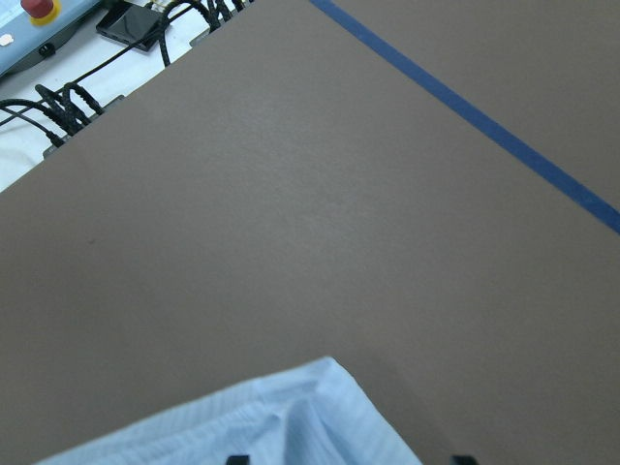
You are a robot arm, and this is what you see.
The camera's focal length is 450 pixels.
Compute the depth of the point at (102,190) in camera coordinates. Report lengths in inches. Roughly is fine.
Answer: Approx. 11 in.
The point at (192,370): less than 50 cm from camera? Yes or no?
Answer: Yes.
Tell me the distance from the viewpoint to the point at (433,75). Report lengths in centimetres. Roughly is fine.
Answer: Approx. 27 cm.
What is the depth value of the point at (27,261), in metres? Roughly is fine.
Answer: Approx. 0.27 m.
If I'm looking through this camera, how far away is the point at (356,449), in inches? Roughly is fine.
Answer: Approx. 8 in.
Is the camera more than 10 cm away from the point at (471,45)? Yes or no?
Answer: Yes.
